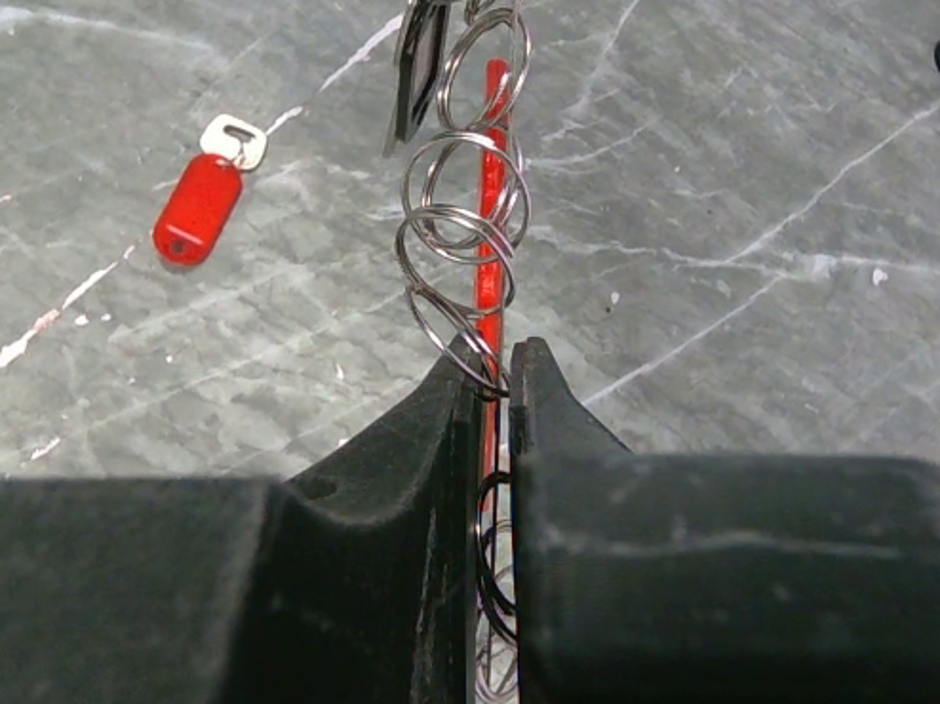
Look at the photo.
the red-tagged key at pixel (196, 215) max extent (centimeters)	4.7
depth to the red-tagged key at pixel (196, 215) (centimeters)	29.4
